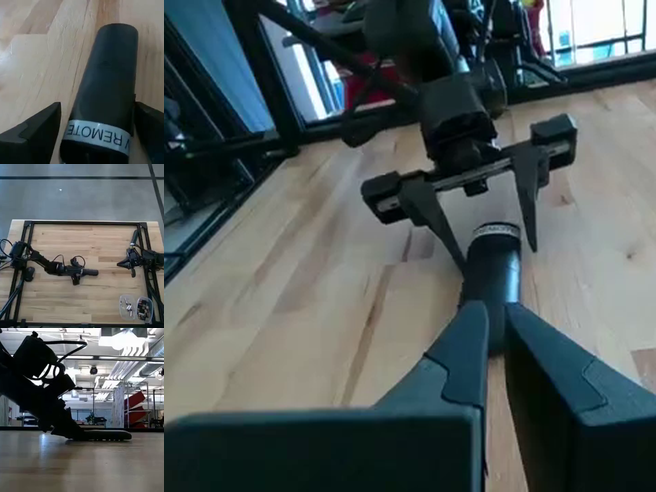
What is the current distance between the fingertips and the remote at (492, 266)? No need to be exact.
Answer:
That's about 21 cm.
